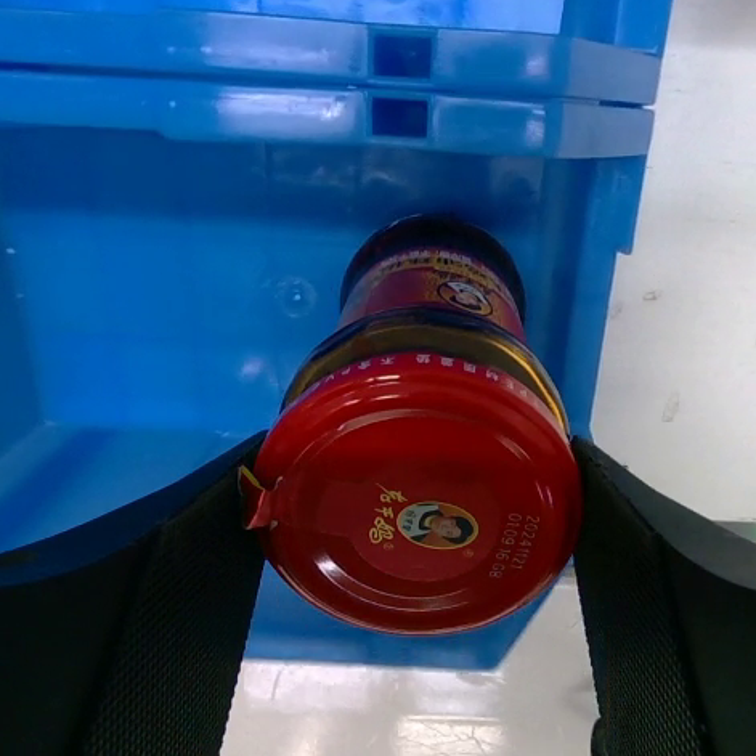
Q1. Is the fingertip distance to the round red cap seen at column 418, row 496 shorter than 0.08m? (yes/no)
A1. Yes.

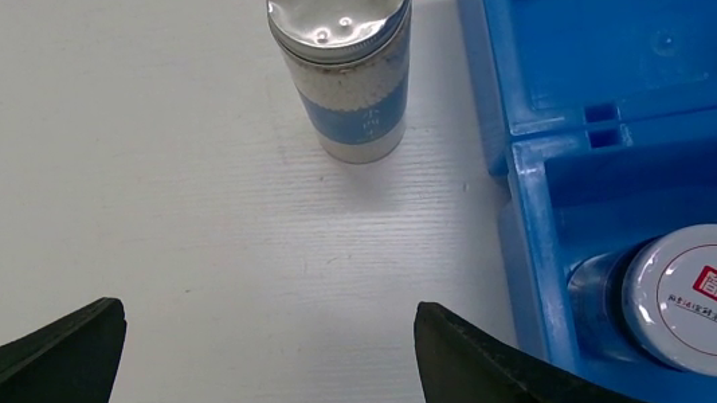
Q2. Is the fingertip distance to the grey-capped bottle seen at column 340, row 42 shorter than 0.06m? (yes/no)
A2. No.

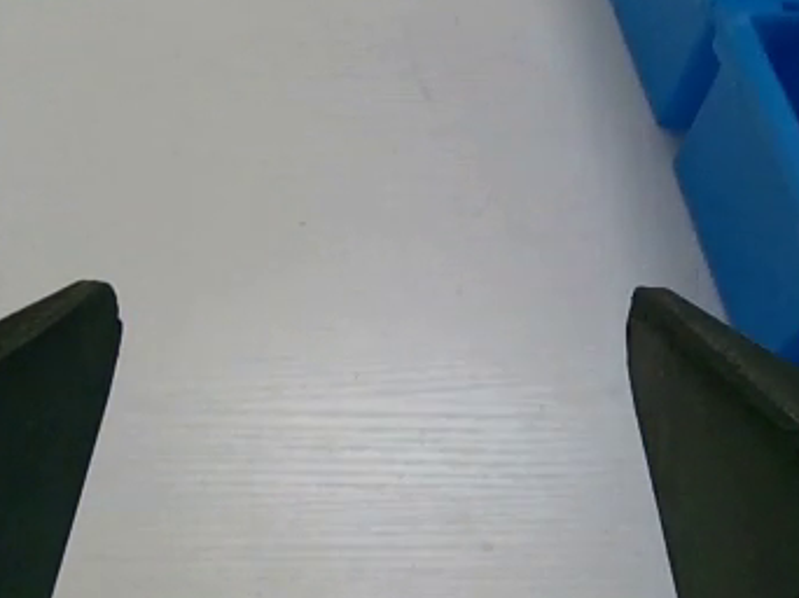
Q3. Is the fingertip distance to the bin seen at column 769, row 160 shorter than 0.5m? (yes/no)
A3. Yes.

